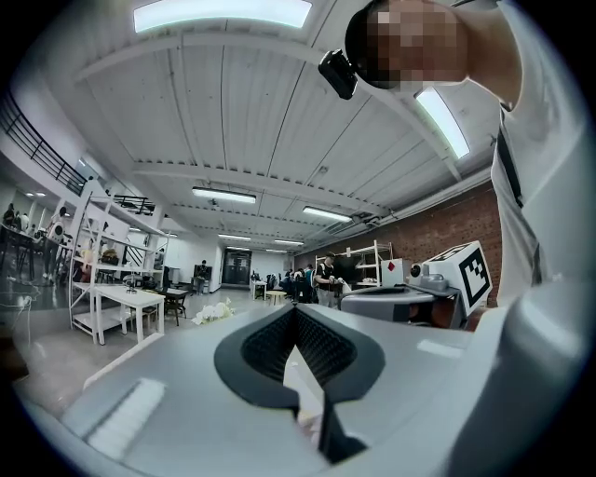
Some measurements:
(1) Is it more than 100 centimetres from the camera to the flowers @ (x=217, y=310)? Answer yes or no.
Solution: no
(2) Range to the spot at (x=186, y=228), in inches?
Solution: Measured from the camera, the spot at (x=186, y=228) is 183.5 inches away.
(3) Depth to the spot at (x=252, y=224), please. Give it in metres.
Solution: The camera sees the spot at (x=252, y=224) at a depth of 5.051 metres.
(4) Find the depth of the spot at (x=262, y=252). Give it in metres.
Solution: The depth of the spot at (x=262, y=252) is 5.757 metres.
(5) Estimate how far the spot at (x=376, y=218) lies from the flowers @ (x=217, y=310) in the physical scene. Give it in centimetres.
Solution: A straight line from the flowers @ (x=217, y=310) to the spot at (x=376, y=218) would be 391.4 centimetres long.
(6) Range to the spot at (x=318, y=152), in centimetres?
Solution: The distance between the lens and the spot at (x=318, y=152) is 191.1 centimetres.
